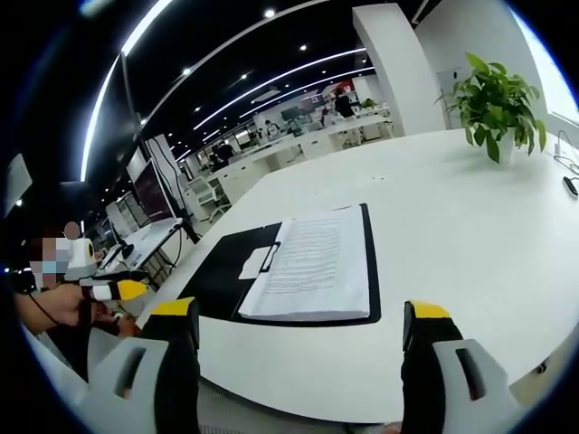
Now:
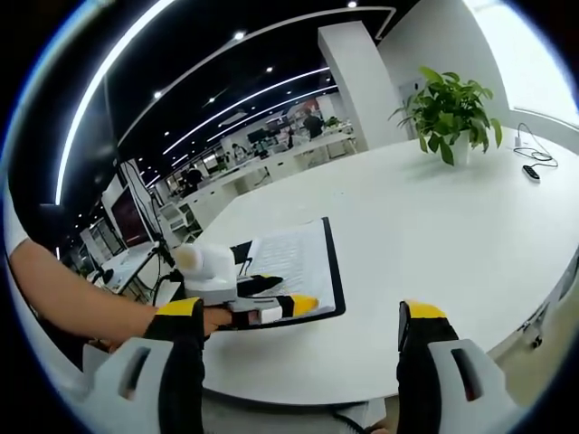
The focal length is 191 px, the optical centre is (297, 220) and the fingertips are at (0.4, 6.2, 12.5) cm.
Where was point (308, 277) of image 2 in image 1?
[342, 271]
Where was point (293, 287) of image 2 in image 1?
[323, 282]
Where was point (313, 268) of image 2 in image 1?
[347, 261]
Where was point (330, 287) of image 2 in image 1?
[366, 286]
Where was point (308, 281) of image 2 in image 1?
[341, 277]
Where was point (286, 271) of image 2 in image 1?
[317, 262]
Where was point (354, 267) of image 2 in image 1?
[393, 264]
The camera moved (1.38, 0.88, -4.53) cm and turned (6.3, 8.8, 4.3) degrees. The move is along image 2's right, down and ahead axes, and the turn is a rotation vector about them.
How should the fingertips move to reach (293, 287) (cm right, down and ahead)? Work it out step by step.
Same point in image 1: (323, 282)
Lens distortion: small
Without the rotation = (323, 282) rotated by (-6.3, -8.8, -4.3) degrees = (299, 304)
Parallax in y = 304 - 287 = 17 px
Pixels from centre = 304 - 220 = 84 px
Depth = (focal length * move down - pixels from centre * move ahead) / parallax = (191 * 0.88 - 84 * (-4.53)) / 17 = (168.08 - (-380.52)) / 17 = 548.6 / 17 = 32.3 cm
Right of the camera ~ -0.6 cm
Down from the camera ~ 11.9 cm
From the fingertips = (right, down, depth) - fingertips = (-0.6, 11.9, 32.3) - (0.4, 6.2, 12.5) = (-1.0, 5.7, 19.8) cm
If I closed now, would that point be between the fingertips? no
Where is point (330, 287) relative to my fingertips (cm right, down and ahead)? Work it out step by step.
Same point in image 1: (366, 286)
Lens distortion: too large to triangulate
Depth by eye ~ 29.8 cm
Right of the camera ~ 5.5 cm
Down from the camera ~ 10.9 cm
From the fingertips = (right, down, depth) - fingertips = (5.5, 10.9, 29.8) - (0.4, 6.2, 12.5) = (5.1, 4.7, 17.3) cm
If I closed now, would that point be between the fingertips? no
